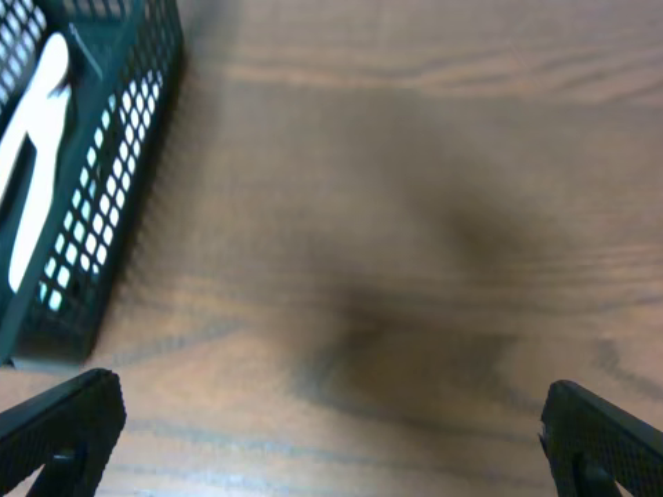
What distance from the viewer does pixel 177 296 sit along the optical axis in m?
0.268

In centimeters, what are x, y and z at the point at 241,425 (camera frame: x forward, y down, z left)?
(24.0, 9.5, 4.8)

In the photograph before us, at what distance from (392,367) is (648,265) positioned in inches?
6.87

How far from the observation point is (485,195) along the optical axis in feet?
0.977

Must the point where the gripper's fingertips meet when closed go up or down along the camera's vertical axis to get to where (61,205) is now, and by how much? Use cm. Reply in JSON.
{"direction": "up", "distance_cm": 5.5}

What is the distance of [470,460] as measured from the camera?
0.234m

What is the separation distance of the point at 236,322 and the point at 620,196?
263mm

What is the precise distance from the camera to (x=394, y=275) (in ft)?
0.901

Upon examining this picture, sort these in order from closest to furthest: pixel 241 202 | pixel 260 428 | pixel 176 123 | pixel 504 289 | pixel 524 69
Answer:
pixel 260 428, pixel 504 289, pixel 241 202, pixel 176 123, pixel 524 69

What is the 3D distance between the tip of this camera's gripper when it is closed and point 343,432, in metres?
0.158

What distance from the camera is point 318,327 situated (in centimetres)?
26.1

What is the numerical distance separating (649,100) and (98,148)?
378 mm

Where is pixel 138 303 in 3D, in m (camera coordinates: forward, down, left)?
(0.267, 0.033, 0.115)

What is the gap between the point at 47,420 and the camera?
7.2cm

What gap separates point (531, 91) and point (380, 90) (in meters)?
0.113

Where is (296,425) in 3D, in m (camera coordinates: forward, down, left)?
(0.240, 0.095, 0.019)

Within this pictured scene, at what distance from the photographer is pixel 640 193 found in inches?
11.78

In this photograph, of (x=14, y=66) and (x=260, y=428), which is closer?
(x=260, y=428)

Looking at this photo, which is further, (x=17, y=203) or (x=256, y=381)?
(x=17, y=203)

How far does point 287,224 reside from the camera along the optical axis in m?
0.288

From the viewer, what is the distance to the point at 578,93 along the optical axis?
334mm

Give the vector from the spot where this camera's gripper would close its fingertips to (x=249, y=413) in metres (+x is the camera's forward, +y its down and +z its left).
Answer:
(0.147, 0.055, 0.044)

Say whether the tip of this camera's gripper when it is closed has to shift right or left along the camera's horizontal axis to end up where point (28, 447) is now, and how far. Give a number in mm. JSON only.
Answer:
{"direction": "left", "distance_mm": 45}

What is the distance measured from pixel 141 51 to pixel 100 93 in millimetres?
56

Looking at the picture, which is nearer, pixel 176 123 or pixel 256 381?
pixel 256 381

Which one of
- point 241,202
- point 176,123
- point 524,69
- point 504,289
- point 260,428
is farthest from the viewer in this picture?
point 524,69

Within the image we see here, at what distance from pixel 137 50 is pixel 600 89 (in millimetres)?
326
